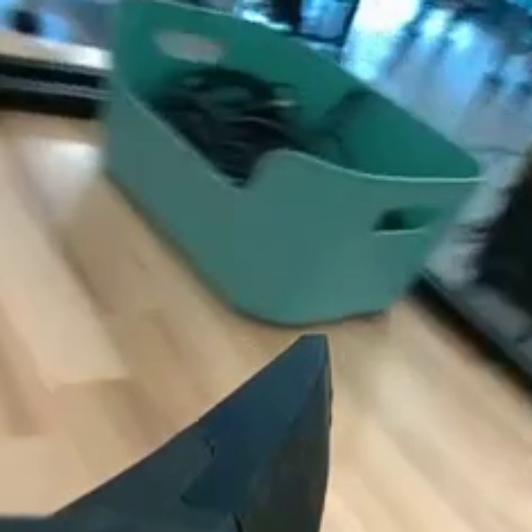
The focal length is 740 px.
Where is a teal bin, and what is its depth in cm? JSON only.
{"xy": [305, 242], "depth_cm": 41.0}
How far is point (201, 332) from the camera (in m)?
0.414
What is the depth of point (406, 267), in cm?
48.0
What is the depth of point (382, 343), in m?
0.481
